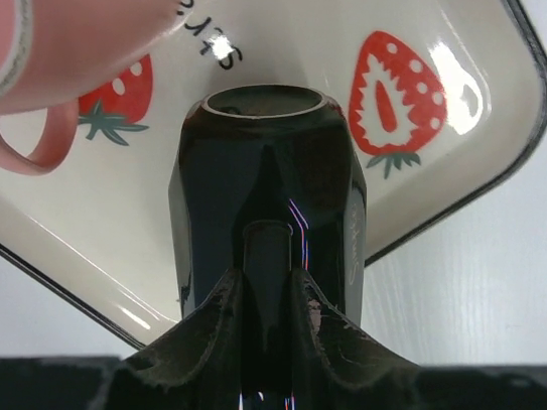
How far into the scene is the spot at pixel (267, 264), counting from the camera?
A: 2.5 in B: 11.4 in C: 1.2 in D: 5.4 in
D: 5.4 in
Am I right that the spot at pixel (506, 121) is closer to the camera than the spot at pixel (92, 342), or not?
A: No B: Yes
B: Yes
In this image, which is closer: the spot at pixel (253, 377) or the spot at pixel (33, 332)?
A: the spot at pixel (253, 377) B: the spot at pixel (33, 332)
A: the spot at pixel (253, 377)
What's the depth of the spot at pixel (22, 253) in this frame?
A: 9.3 in B: 18.6 in
A: 9.3 in
